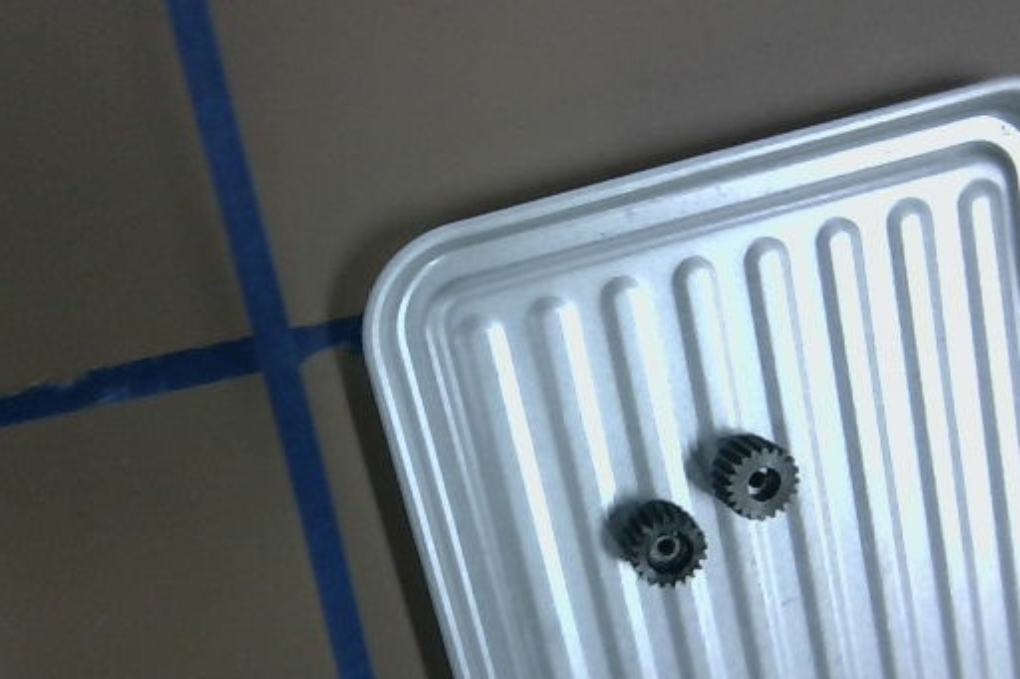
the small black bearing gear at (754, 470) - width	2.2 cm
